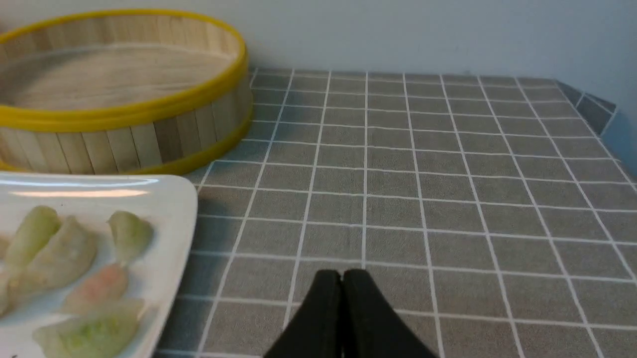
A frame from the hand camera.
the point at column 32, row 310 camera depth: 27.6 cm
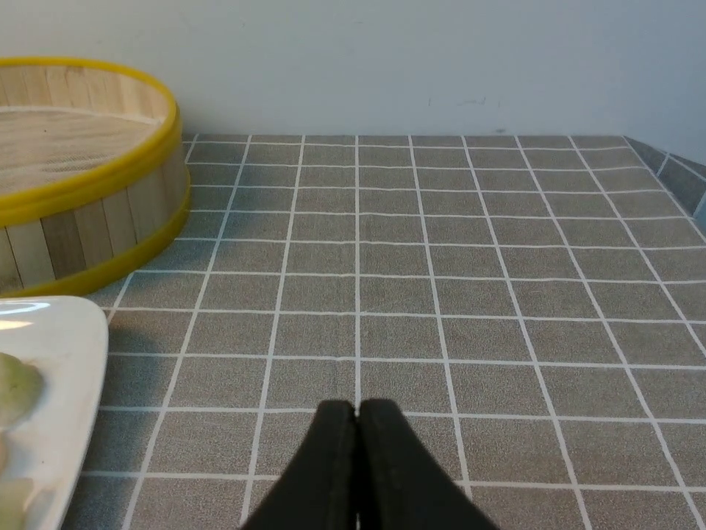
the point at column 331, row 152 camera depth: 55.9 cm
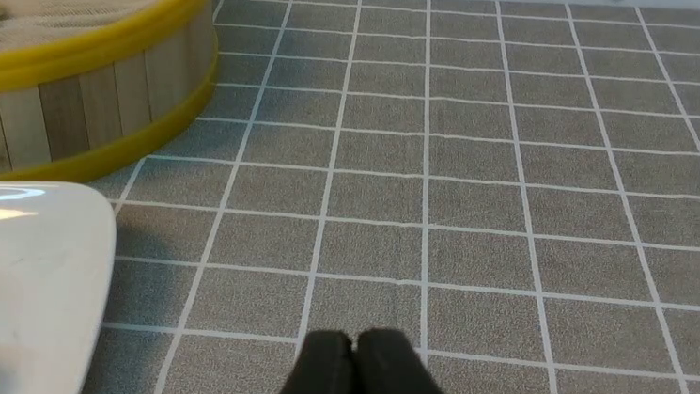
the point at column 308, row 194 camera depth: 39.8 cm
